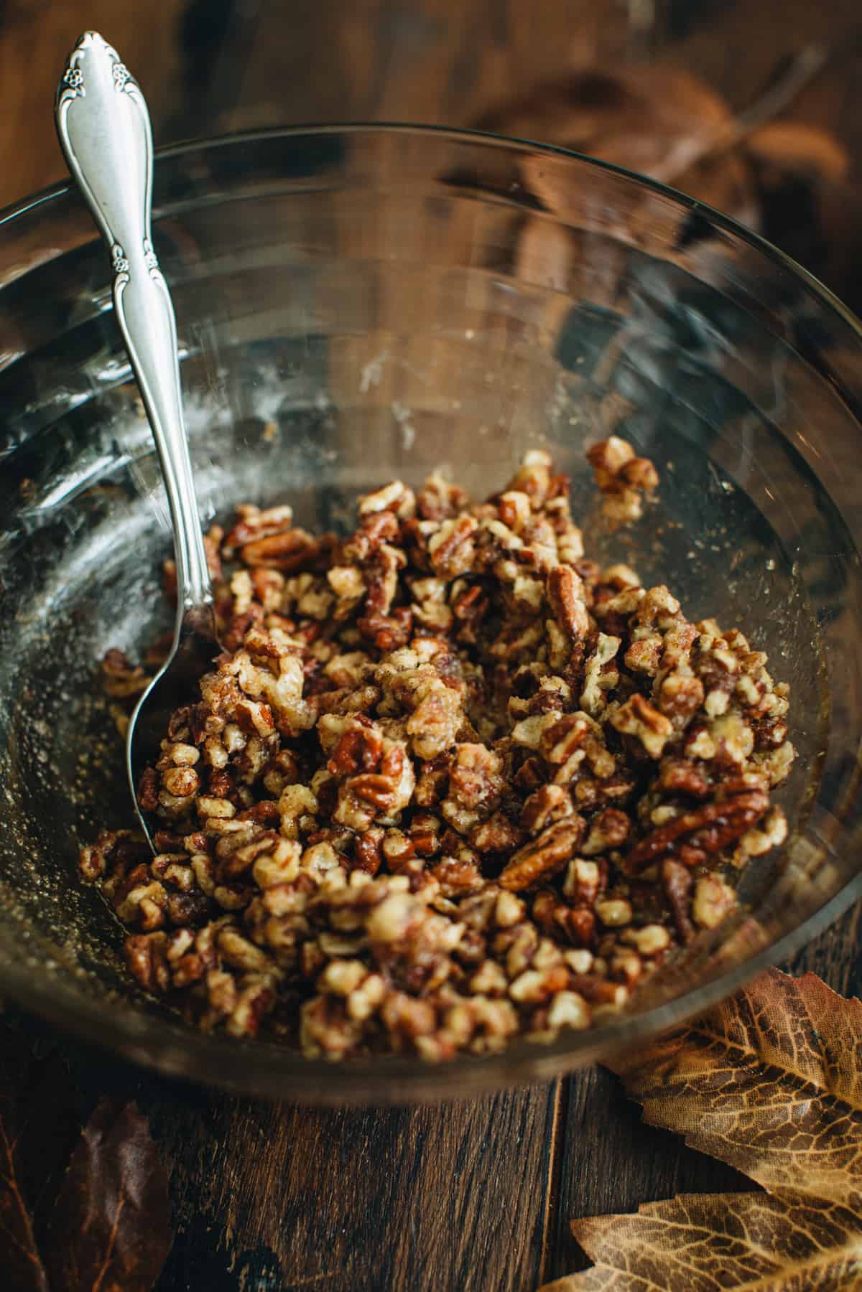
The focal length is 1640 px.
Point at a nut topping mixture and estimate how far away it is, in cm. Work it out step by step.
Position in the image: (442, 779)
Endpoints: (122, 919), (747, 645)
Apparent size = √((747 - 122)² + (919 - 645)²) = 682 px
True size ≈ 12.5 cm
Depth = focal length × true size / apparent size = 1640 × 12.5 / 682 = 30.1 cm
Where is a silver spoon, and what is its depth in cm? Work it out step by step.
Position in the image: (153, 354)
Endpoints: (101, 38), (153, 845)
Apparent size = √((153 - 101)² + (845 - 38)²) = 809 px
True size ≈ 15.7 cm
Depth = focal length × true size / apparent size = 1640 × 15.7 / 809 = 31.8 cm
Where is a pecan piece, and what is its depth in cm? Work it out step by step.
Position in the image: (701, 828)
Endpoints: (623, 863), (768, 800)
Apparent size = √((768 - 623)² + (863 - 800)²) = 158 px
True size ≈ 2.8 cm
Depth = focal length × true size / apparent size = 1640 × 2.8 / 158 = 29.1 cm
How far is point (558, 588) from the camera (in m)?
0.318
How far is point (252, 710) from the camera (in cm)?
31.0
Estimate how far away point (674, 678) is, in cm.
29.5
